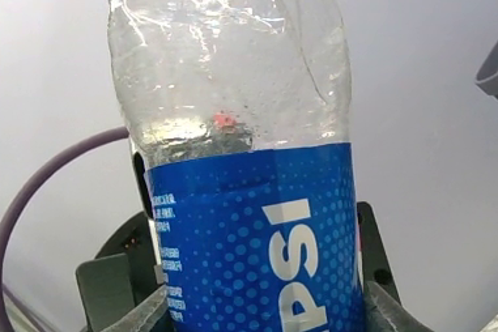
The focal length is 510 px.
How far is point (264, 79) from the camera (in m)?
0.10
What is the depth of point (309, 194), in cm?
10.6
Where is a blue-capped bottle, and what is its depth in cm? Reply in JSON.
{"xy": [232, 58], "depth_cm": 10.3}
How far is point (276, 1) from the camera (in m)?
0.10
